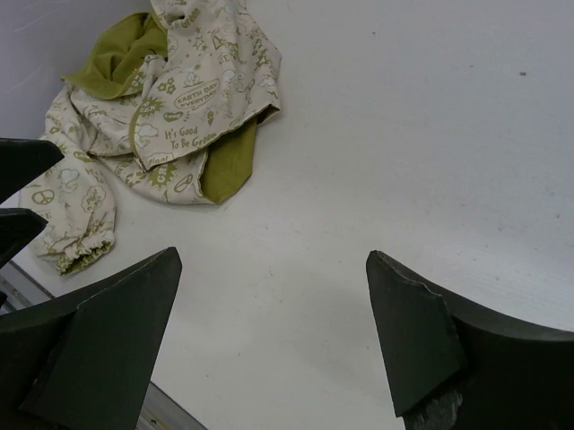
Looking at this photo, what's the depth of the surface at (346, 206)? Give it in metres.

0.380 metres.

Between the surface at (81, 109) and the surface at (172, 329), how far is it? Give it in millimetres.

415 millimetres.

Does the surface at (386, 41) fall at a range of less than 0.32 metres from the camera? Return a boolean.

False

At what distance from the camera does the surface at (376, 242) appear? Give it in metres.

0.350 metres.

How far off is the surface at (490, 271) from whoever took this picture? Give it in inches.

11.9 inches.

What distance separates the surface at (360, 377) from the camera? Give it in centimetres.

29.8 centimetres.

